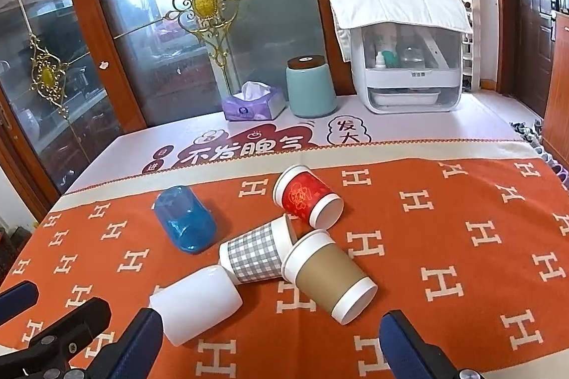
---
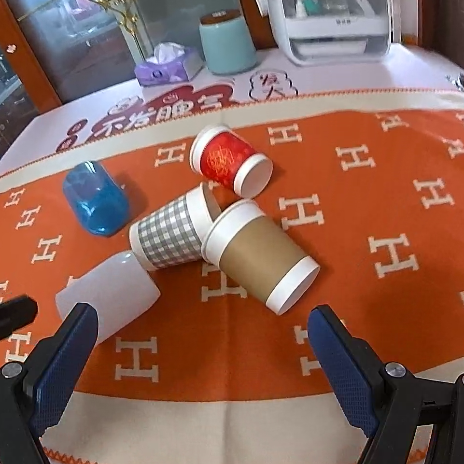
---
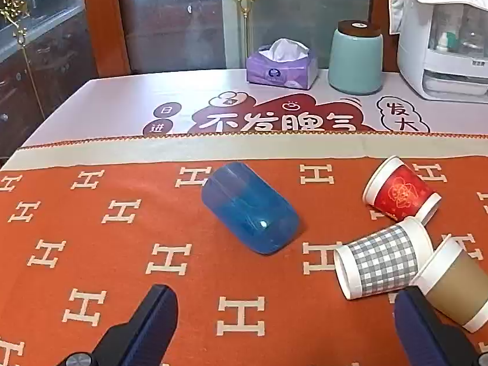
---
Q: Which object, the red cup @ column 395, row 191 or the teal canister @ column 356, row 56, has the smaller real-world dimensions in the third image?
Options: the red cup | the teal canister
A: the red cup
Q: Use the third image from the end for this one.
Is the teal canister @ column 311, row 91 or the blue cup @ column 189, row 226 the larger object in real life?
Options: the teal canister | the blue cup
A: the teal canister
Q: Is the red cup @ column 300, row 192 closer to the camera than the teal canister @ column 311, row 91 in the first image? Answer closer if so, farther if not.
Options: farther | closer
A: closer
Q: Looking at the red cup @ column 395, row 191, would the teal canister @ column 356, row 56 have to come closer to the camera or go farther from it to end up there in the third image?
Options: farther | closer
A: closer
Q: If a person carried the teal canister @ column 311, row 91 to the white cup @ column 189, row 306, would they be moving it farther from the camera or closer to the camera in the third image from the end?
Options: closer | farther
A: closer
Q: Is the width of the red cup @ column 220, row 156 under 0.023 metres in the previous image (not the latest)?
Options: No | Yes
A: No
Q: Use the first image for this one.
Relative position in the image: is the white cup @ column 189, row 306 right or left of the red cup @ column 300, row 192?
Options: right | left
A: left
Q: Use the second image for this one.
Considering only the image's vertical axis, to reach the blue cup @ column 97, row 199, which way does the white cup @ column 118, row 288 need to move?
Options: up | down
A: up
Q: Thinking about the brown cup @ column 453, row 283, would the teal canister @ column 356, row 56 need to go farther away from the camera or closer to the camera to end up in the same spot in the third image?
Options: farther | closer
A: closer
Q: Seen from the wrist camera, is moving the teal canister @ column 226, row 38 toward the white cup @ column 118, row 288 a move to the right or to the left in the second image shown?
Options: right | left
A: left
